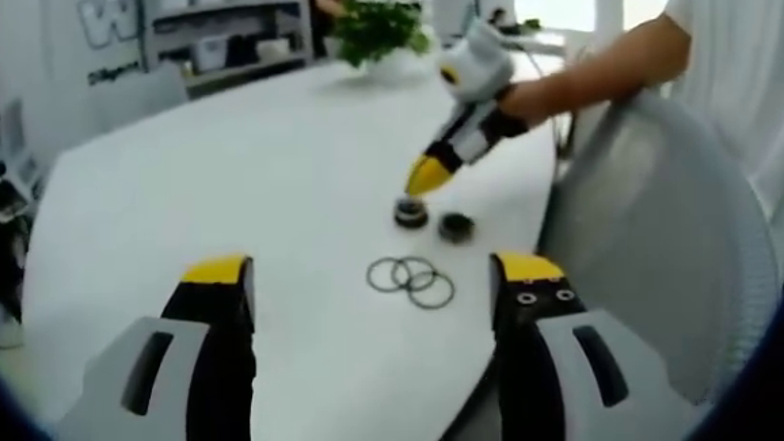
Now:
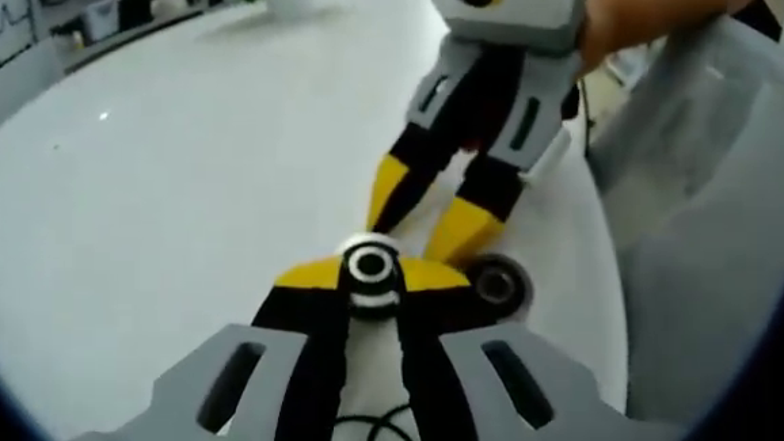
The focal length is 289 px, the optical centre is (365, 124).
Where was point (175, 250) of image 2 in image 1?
[323, 203]
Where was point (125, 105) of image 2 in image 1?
[270, 133]
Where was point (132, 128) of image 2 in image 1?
[282, 148]
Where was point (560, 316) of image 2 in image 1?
[491, 247]
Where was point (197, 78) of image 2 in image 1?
[322, 123]
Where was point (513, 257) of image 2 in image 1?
[477, 221]
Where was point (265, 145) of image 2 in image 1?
[370, 165]
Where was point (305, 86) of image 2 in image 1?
[394, 137]
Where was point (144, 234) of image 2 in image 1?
[304, 196]
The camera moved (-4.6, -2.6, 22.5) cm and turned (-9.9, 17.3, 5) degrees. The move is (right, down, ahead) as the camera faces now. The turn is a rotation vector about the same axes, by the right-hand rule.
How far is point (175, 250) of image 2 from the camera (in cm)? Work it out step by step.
Same point in image 1: (323, 203)
Lens distortion: too large to triangulate
Depth by eye ≈ 13.9 cm
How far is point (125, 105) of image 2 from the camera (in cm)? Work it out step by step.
Same point in image 1: (270, 133)
Lens distortion: too large to triangulate
Depth by eye ≈ 31.6 cm
